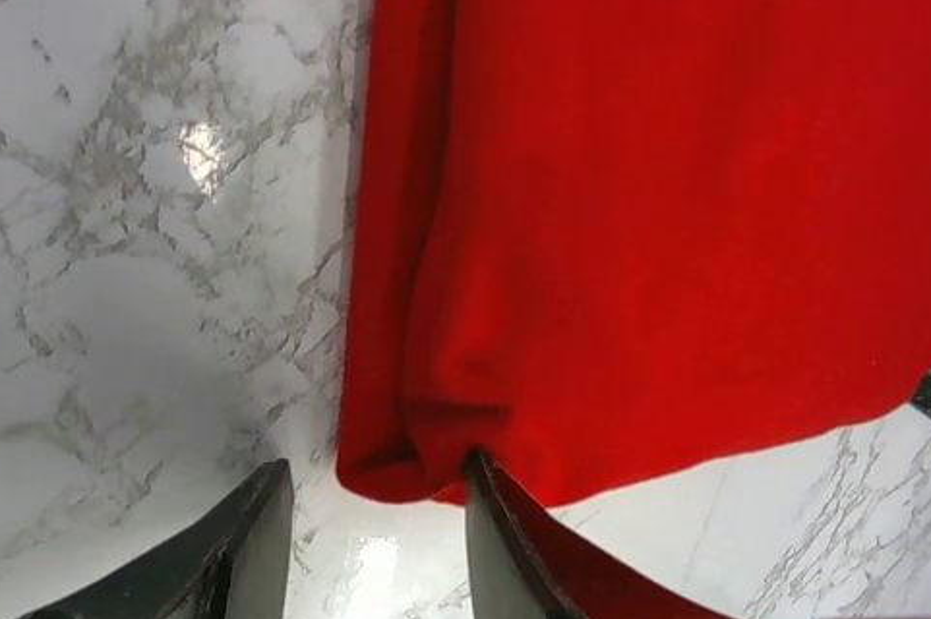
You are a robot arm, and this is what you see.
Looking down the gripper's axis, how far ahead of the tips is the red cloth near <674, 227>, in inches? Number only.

1.8

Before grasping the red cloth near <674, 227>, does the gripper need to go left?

nope

